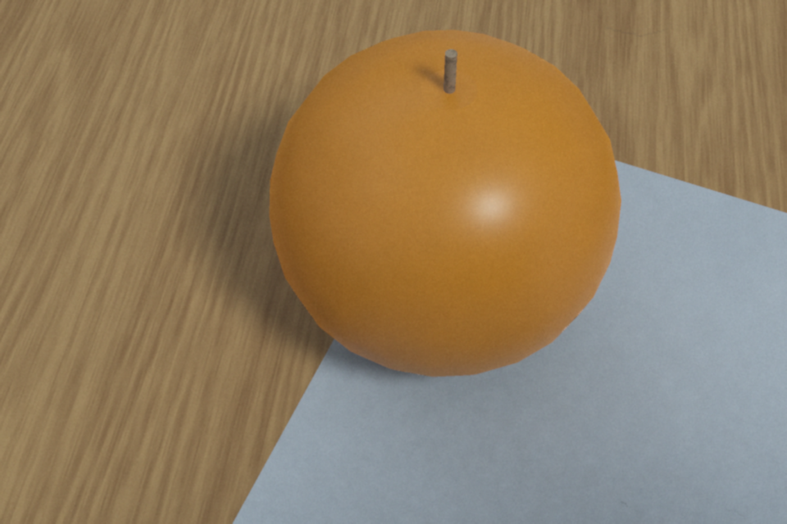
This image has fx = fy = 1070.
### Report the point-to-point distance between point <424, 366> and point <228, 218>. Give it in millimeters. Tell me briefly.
The distance is about 91 mm.

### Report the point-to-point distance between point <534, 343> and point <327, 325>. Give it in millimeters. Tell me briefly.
The distance is about 47 mm.

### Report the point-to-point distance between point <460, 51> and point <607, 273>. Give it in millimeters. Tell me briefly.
The distance is about 87 mm.

